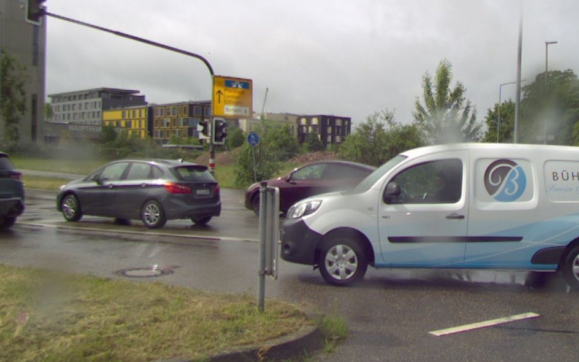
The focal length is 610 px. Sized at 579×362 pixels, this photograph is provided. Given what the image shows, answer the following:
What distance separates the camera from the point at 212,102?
75.1 ft

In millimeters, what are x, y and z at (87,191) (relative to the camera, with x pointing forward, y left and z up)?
(15296, 4766, -237)

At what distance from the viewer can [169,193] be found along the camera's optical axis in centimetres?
1396

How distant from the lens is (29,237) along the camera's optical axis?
11.9m

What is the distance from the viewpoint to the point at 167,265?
8865 mm

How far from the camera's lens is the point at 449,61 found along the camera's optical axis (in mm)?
28618

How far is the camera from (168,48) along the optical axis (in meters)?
22.1

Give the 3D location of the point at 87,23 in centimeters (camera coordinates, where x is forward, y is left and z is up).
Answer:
(1995, 627, 476)

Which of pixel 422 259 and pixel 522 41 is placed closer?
pixel 422 259

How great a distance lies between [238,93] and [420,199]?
17144 millimetres

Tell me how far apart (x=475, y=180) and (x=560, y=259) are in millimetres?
1416

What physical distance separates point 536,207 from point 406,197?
162cm

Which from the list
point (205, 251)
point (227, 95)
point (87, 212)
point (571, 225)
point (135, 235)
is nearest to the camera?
point (571, 225)

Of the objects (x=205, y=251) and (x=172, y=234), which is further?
(x=172, y=234)

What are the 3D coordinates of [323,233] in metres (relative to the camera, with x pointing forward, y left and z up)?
(7.50, -0.43, -0.62)

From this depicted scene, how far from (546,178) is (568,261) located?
3.39 ft

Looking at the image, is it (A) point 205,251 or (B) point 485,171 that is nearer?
(B) point 485,171

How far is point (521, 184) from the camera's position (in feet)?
24.1

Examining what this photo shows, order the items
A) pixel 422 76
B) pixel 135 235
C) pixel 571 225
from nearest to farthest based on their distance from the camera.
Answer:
pixel 571 225
pixel 135 235
pixel 422 76

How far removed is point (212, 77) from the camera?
2287 cm

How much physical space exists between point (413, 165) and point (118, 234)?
7.33 meters

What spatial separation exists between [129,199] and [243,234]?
10.6ft

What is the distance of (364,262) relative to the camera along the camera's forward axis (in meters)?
7.58
